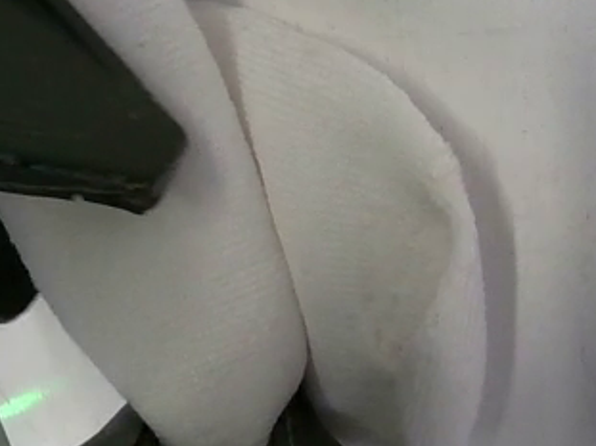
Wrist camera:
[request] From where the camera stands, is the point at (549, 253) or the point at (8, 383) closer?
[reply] The point at (549, 253).
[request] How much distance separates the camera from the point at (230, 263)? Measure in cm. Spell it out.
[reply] Eleven centimetres.
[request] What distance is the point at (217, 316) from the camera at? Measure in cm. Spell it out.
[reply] Eleven centimetres.
